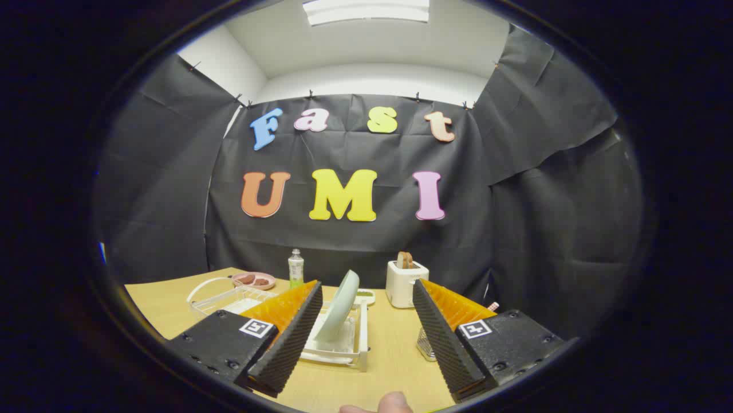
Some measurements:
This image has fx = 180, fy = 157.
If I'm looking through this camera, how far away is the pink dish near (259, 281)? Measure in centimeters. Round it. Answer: Close to 61 cm.
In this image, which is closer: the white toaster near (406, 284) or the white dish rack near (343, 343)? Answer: the white dish rack
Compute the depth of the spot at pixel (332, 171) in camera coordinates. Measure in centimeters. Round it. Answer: Maybe 90 cm.
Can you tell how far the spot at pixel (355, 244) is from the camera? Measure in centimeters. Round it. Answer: About 85 cm from the camera.
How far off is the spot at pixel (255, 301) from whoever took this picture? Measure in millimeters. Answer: 435 mm.
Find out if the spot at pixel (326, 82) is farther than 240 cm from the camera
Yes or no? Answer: No.
